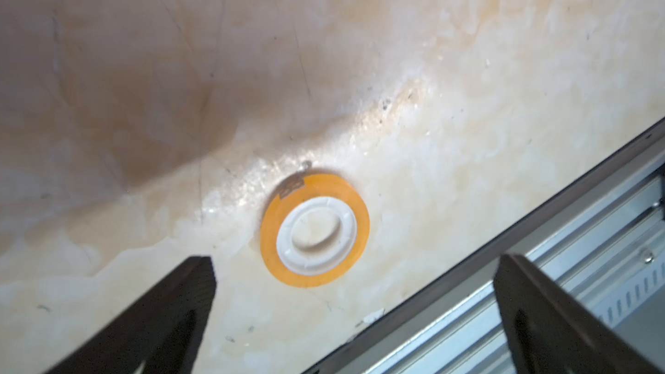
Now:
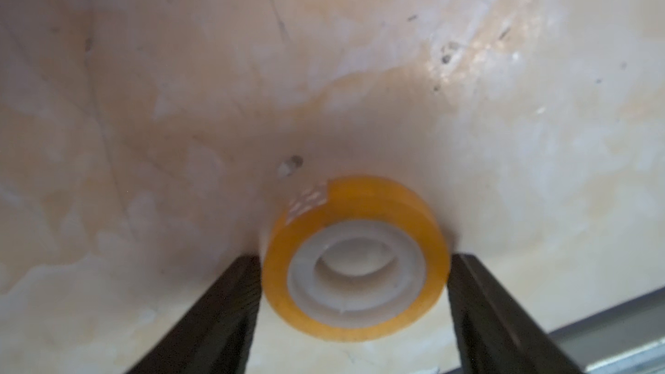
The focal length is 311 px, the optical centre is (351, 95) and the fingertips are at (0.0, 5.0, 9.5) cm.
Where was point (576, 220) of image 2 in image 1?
[451, 193]
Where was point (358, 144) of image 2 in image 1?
[341, 152]
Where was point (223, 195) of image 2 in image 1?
[263, 187]
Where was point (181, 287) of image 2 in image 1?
[224, 257]
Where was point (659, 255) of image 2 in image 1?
[494, 212]
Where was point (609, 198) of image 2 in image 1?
[465, 179]
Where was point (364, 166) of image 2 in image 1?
[344, 165]
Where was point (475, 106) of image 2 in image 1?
[399, 131]
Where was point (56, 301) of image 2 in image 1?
[129, 279]
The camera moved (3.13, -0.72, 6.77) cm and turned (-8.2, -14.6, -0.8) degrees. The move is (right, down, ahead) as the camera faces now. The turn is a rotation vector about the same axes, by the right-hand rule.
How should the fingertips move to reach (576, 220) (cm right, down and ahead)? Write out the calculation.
Same point in image 1: (451, 193)
Lens distortion: small
With the camera's turn undone = (451, 193) rotated by (8.2, 14.6, 0.8) degrees = (541, 157)
Disparity in y = 157 - 220 = -63 px
Pixels from centre = 157 - 95 = 62 px
Depth = (focal length × move down - pixels from centre × move ahead) / disparity = (311 × (-0.72) - 62 × 6.77) / (-63) = (-223.92 - 419.74) / (-63) = -643.66 / (-63) = 10.2 cm
Right of the camera ≈ 7.4 cm
Down from the camera ≈ 3.9 cm
Offset = (right, down, depth) - fingertips = (7.4, 3.9, 10.2) - (0.0, 5.0, 9.5) = (7.4, -1.1, 0.7) cm
Is that point where the fingertips would close? no
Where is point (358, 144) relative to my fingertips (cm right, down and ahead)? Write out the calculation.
Same point in image 1: (341, 152)
Lens distortion: small
With the camera's turn undone = (341, 152) rotated by (8.2, 14.6, 0.8) degrees = (421, 108)
Disparity in x = 421 - 358 = 63 px
Pixels from centre = 421 - 351 = 70 px
Depth = (focal length × move right - pixels from centre × move ahead) / disparity = (311 × 3.13 - 70 × 6.77) / 63 = (973.43 - 473.9) / 63 = 499.53 / 63 = 7.9 cm
Right of the camera = (x - centre x) × depth / focal length = (358 - 351) × 7.9 / 311 = 0.2 cm
Down from the camera = (y - centre y) × depth / focal length = (144 - 95) × 7.9 / 311 = 1.2 cm
Offset = (right, down, depth) - fingertips = (0.2, 1.2, 7.9) - (0.0, 5.0, 9.5) = (0.2, -3.8, -1.6) cm
Is that point where the fingertips would close? no
